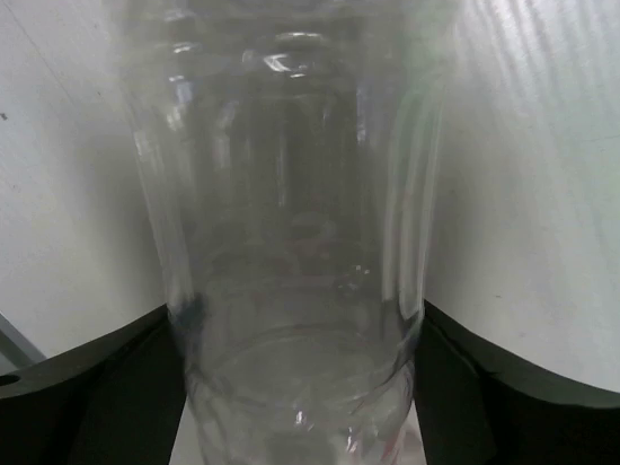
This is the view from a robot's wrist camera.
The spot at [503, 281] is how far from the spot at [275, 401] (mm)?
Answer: 83mm.
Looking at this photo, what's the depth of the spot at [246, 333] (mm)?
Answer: 148mm.
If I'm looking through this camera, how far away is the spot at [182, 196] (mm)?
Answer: 140mm.
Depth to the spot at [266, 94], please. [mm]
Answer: 120mm.
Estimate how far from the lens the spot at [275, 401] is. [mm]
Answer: 142mm.
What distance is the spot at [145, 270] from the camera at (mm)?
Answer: 160mm.
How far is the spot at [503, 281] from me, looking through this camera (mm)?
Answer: 140mm.
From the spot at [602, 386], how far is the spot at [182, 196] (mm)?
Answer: 161mm.
